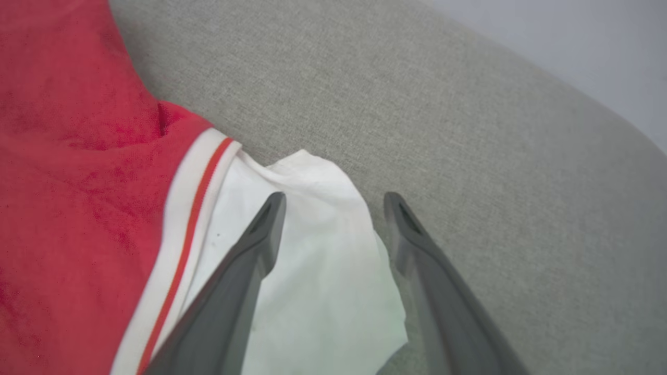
Estimate how far from the lens the spot at pixel 437,106 is. Use centimeters. Digits only.
17.8
Estimate how far from the lens the spot at pixel 482,137 is. Use centimeters. Digits only.
17.7
Estimate how far from the lens the spot at pixel 164,147 is. Use centimeters. Digits only.
11.0
Estimate how far from the lens the spot at pixel 110,308 is. Use centimeters. Digits only.
10.6
Estimate how far from the lens the spot at pixel 90,130 is. Use centimeters. Digits only.
11.0
Estimate how far from the lens the spot at pixel 488,152 is. Use centimeters. Digits only.
17.4
What is the true 3D distance from the spot at pixel 164,147 to the spot at pixel 140,342, in centimeters? Digits only.
8.3
Tell me how far into the scene the spot at pixel 140,342 sits, measured from the camera. Use centimeters. Digits only.
10.2
